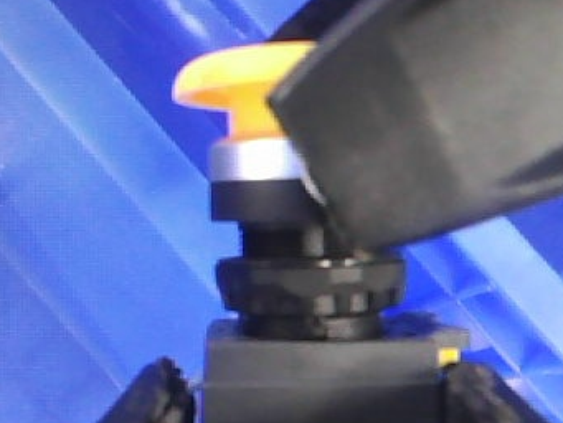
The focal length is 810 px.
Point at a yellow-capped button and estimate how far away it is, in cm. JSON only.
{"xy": [231, 81], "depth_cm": 10.3}
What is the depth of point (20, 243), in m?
0.281
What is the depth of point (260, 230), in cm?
10.7
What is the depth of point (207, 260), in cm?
17.1
